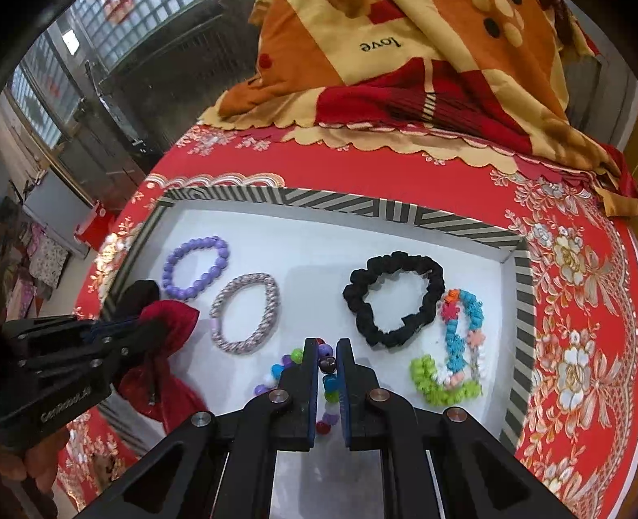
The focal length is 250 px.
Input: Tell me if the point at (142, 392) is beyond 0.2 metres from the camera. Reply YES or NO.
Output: NO.
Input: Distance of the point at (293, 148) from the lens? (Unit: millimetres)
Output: I'd say 275 millimetres.
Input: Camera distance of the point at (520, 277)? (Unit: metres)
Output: Depth: 0.125 metres.
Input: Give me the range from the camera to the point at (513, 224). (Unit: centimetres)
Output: The depth is 17.4 centimetres.
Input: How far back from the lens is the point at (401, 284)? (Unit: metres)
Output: Maybe 0.165 metres.
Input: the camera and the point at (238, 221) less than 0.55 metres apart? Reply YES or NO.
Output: YES.
